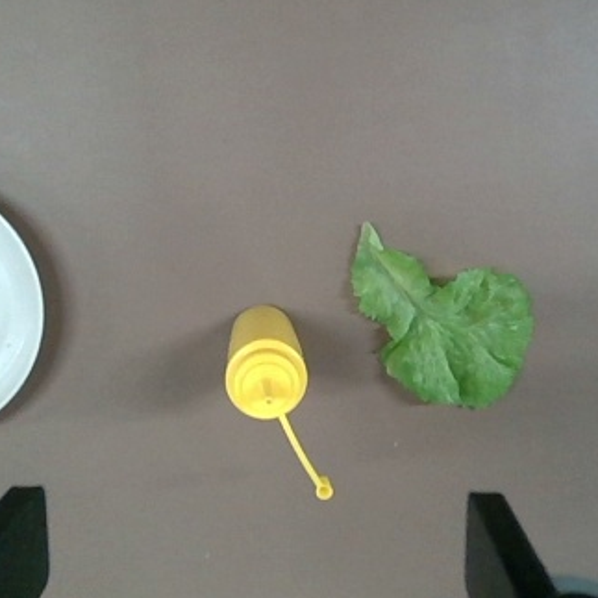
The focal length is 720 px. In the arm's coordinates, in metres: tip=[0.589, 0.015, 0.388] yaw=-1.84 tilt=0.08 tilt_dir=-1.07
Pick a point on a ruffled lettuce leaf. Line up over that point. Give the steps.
Ruffled lettuce leaf: at (448, 326)
Spot straight below the gripper: (261, 296)
Error right in the picture ≈ 0.143 m
Error up in the picture ≈ -0.026 m
Picture right, in the arm's axes = (cos(yaw), sin(yaw)) = (cos(-1.84), sin(-1.84)) = (-0.266, -0.964)
Picture up, in the arm's axes = (-sin(yaw), cos(yaw)) = (0.964, -0.266)
Move = error right × picture right + error up × picture up = 0.143 × (-0.266, -0.964) + (-0.026) × (0.964, -0.266) = (-0.063, -0.131) m
Goal = tip + move = (0.589, 0.015) + (-0.063, -0.131) = (0.526, -0.116) m
Length of the move = √((-0.063)² + (-0.131)²) = 0.145 m
Already lined up (within 0.02 m)? 0.145 ≥ 0.02, so no
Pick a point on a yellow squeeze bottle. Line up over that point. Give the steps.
Yellow squeeze bottle: at (267, 363)
Spot straight below the gripper: (261, 296)
Error right in the picture ≈ 0.002 m
Error up in the picture ≈ -0.020 m
Picture right, in the arm's axes = (cos(yaw), sin(yaw)) = (cos(-1.84), sin(-1.84)) = (-0.266, -0.964)
Picture up, in the arm's axes = (-sin(yaw), cos(yaw)) = (0.964, -0.266)
Move = error right × picture right + error up × picture up = 0.002 × (-0.266, -0.964) + (-0.020) × (0.964, -0.266) = (-0.020, 0.003) m
Goal = tip + move = (0.589, 0.015) + (-0.020, 0.003) = (0.569, 0.018) m
Length of the move = √((-0.020)² + 0.003²) = 0.02022 m
Already lined up (within 0.02 m)? 0.02022 ≥ 0.02, so no
